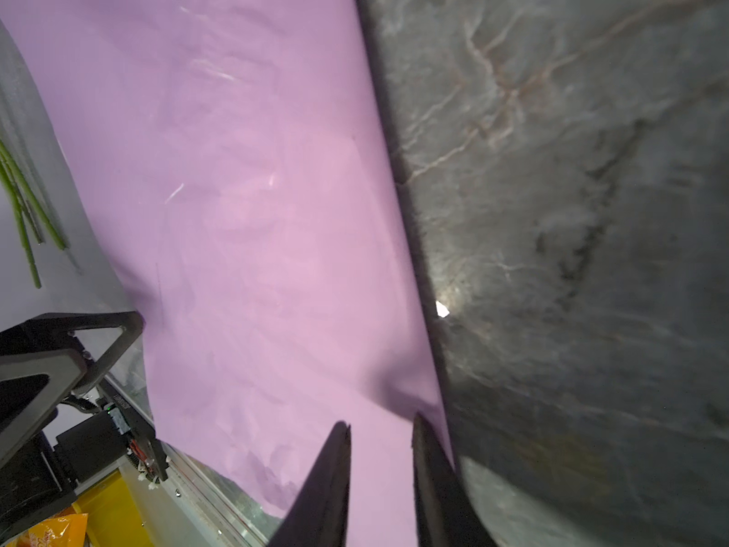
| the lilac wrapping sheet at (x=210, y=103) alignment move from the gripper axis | Left 5 cm, up 9 cm. |
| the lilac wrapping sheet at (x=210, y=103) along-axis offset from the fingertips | 4 cm. |
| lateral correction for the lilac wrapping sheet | Left 5 cm. |
